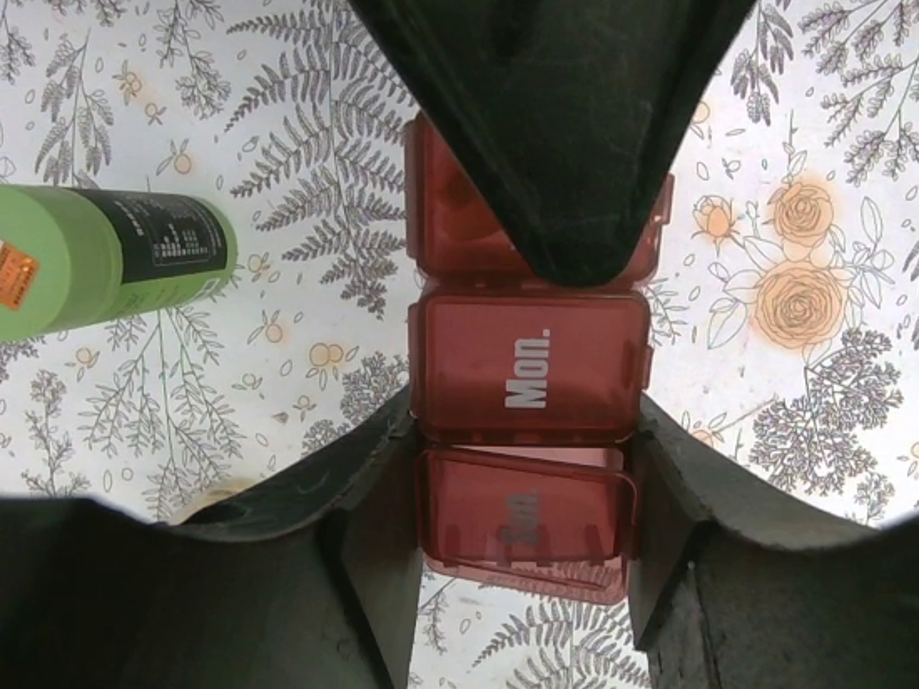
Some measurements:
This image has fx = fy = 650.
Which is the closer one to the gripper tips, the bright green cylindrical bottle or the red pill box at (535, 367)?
the red pill box
